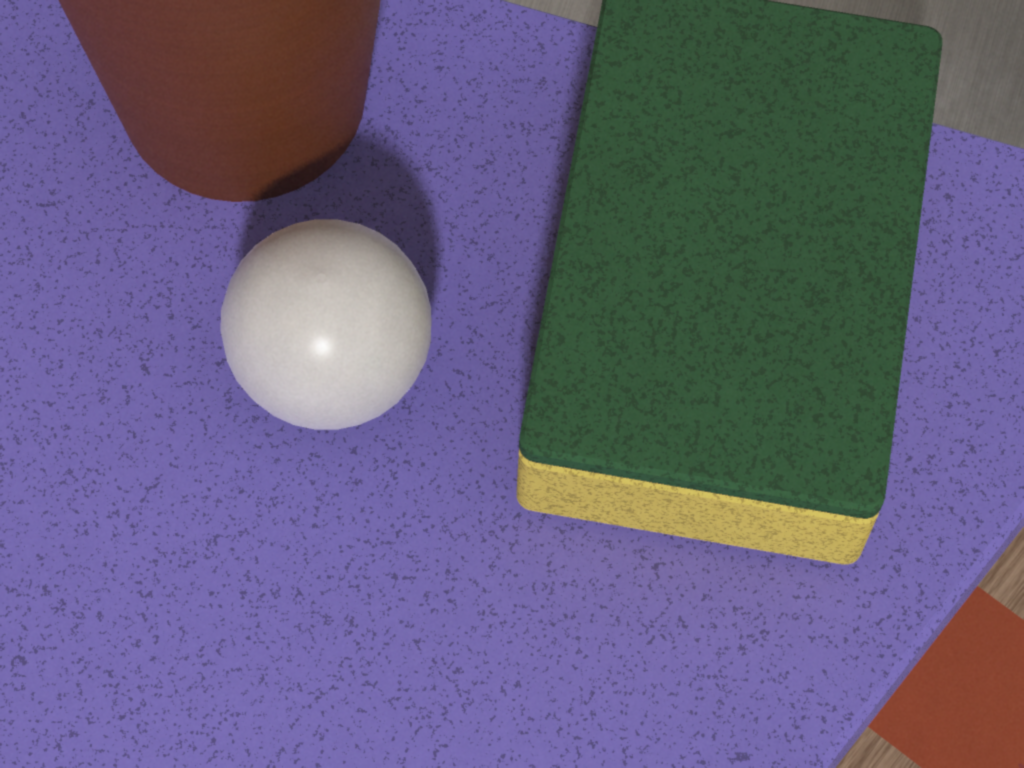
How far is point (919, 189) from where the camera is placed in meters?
0.51

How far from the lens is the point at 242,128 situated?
1.654ft

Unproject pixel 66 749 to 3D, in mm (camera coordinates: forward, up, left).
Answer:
(495, -72, 88)

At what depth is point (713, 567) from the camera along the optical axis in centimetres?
51.2

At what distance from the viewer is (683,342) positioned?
494mm

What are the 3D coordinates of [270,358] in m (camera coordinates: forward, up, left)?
(0.491, 0.005, 0.047)

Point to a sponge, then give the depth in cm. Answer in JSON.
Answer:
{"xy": [733, 275], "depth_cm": 50.0}

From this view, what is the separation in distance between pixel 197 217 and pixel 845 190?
140 millimetres

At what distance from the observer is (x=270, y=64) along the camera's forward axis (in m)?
0.48

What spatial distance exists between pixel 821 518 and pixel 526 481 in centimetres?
5.9

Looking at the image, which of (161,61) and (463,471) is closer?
(161,61)

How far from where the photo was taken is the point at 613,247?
1.646ft

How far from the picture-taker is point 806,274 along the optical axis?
500 millimetres

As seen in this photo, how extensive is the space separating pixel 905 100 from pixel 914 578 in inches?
3.87

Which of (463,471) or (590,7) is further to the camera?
(590,7)

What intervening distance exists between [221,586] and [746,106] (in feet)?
0.48

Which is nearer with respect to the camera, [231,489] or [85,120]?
[231,489]

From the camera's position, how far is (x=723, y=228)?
50.4cm
